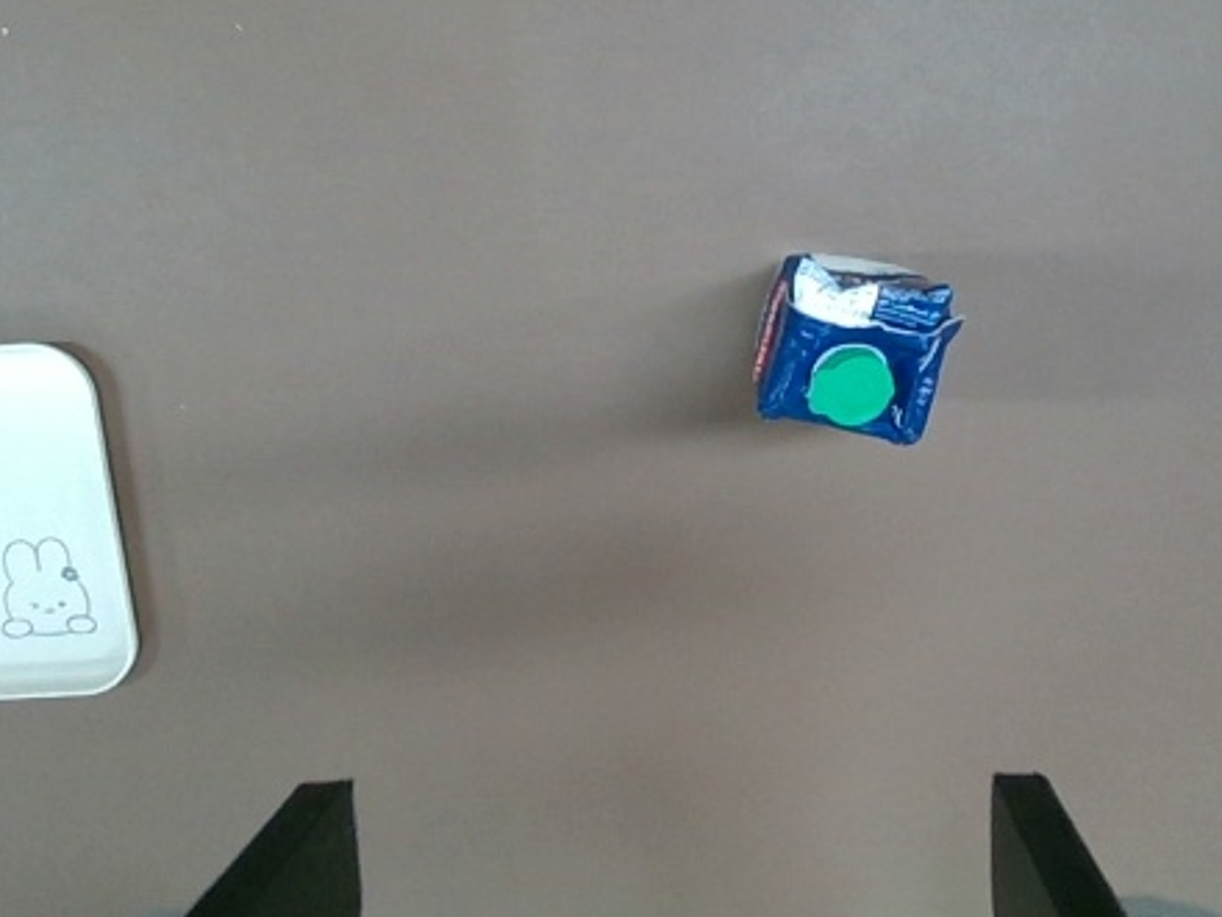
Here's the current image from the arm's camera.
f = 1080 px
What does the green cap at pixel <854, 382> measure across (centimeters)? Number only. 3.3
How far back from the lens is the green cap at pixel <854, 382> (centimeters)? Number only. 42.5
